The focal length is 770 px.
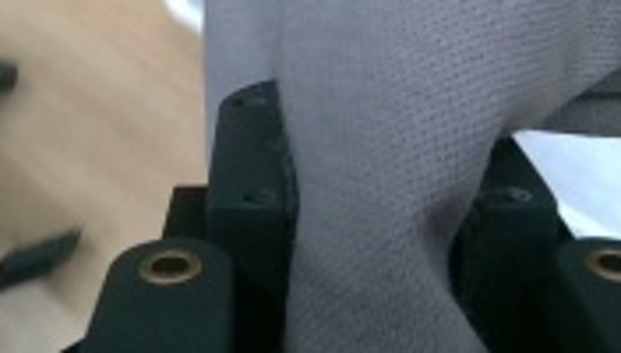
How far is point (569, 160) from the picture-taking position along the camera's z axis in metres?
0.32

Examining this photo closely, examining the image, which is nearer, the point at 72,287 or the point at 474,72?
the point at 474,72

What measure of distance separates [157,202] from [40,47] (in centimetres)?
11.1

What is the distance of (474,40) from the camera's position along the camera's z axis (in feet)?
0.24

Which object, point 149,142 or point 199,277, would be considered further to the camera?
point 149,142

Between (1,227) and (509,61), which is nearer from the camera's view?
(509,61)

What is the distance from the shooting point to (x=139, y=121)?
1.248 ft

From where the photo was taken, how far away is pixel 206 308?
67mm

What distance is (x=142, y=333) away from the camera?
0.06 metres

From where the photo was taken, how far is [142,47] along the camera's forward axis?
1.256ft

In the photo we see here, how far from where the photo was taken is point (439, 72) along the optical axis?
0.07m

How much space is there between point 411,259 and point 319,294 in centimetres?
1.0

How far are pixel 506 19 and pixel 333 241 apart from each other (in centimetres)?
2.7

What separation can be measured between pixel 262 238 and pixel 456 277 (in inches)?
0.81

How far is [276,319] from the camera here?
0.08 meters

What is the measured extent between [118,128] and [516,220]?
329 mm

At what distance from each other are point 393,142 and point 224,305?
22 millimetres

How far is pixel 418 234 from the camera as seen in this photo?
74 mm

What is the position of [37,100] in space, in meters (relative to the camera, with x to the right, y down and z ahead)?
(-0.145, -0.040, 0.401)

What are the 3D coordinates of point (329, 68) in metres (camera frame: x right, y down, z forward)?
(0.002, -0.011, 0.079)

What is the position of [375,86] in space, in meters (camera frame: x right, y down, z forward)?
(0.006, -0.009, 0.075)

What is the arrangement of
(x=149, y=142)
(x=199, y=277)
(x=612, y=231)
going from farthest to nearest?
(x=149, y=142), (x=612, y=231), (x=199, y=277)

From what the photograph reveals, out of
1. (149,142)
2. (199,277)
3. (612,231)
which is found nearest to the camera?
(199,277)
